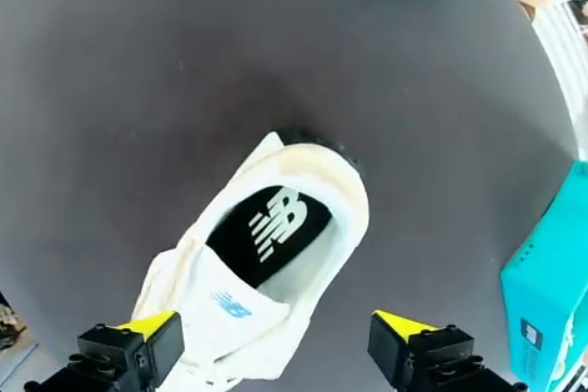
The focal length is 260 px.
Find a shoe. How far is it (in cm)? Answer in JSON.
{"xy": [328, 205], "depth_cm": 12.0}
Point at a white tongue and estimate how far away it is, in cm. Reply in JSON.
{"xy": [216, 311], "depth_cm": 14.7}
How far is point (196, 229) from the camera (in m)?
0.14
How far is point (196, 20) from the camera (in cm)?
18.4
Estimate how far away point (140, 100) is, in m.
0.20
